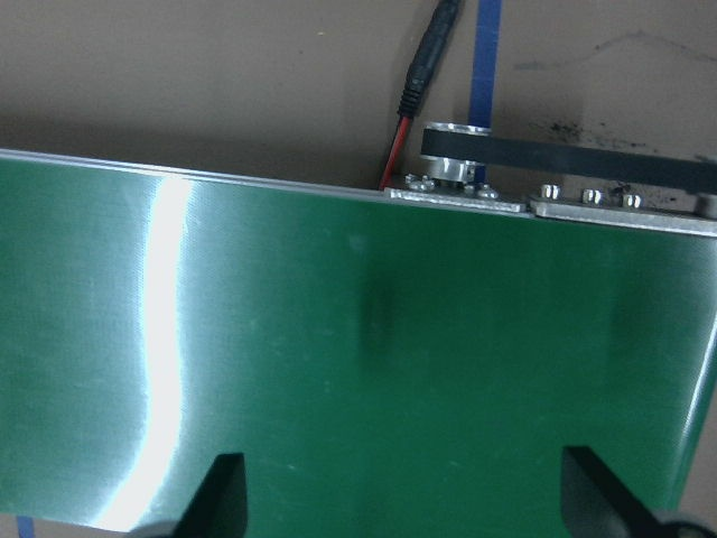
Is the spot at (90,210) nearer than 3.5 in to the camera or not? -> No
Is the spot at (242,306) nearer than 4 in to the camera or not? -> No
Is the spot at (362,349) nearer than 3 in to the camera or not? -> No
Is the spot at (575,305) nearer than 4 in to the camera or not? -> No
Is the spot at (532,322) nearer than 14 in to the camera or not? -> Yes
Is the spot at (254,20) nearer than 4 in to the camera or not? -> No
